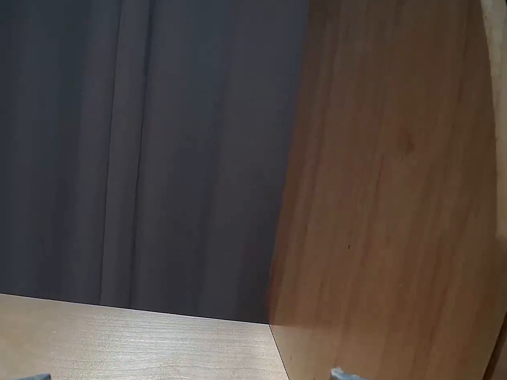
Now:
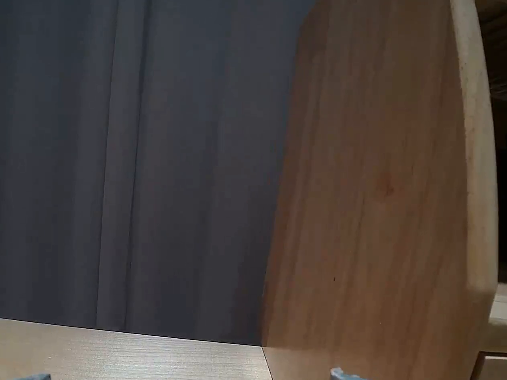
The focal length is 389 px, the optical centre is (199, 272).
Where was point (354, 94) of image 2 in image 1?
[371, 55]
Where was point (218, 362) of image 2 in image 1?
[225, 339]
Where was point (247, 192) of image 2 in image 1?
[254, 173]
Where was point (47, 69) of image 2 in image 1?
[52, 46]
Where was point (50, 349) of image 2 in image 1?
[55, 324]
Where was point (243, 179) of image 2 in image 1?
[250, 159]
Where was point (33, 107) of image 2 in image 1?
[37, 85]
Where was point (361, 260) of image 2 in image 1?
[379, 223]
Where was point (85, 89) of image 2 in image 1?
[90, 66]
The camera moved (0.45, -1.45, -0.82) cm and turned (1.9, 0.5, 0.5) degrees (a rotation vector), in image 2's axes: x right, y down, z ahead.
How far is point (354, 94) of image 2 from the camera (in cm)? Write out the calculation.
In image 1: (371, 55)
Lens distortion: too large to triangulate
Depth ≈ 25.5 cm
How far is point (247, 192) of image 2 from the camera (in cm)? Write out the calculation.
In image 1: (254, 173)
Lens distortion: small
With the camera's turn undone = (254, 173) rotated by (-1.9, -0.5, -0.5) degrees = (249, 186)
Shift in y = 186 − 192 = -6 px, too small to triangulate
Depth ≈ 97.0 cm
